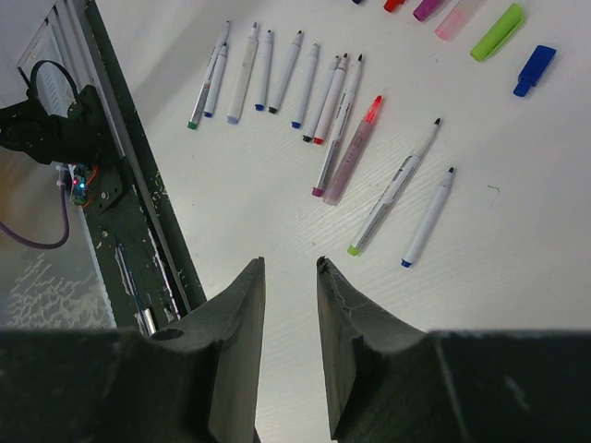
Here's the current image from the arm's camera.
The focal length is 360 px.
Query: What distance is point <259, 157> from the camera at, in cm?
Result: Estimated at 38.2 centimeters.
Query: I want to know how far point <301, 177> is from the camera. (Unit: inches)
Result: Around 14.0 inches.
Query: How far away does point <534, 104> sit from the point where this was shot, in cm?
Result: 26.0 centimeters.
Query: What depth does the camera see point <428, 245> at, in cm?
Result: Its depth is about 29.2 centimeters.
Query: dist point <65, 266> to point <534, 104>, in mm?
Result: Just about 631 millimeters.
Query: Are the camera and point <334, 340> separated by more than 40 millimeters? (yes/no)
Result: yes
